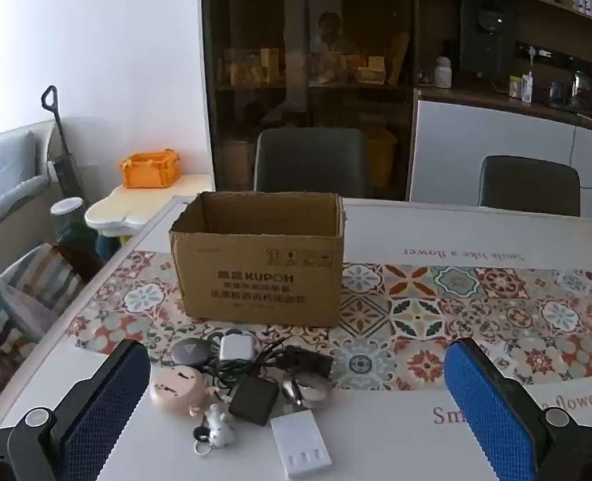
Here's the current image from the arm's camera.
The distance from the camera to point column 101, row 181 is 201.8 centimetres.
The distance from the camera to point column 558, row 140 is 111.2 centimetres.
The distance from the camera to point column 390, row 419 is 37.0 centimetres.
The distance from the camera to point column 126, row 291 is 59.2 centimetres.
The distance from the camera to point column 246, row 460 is 33.0 centimetres.
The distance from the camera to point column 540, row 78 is 133.1 centimetres.
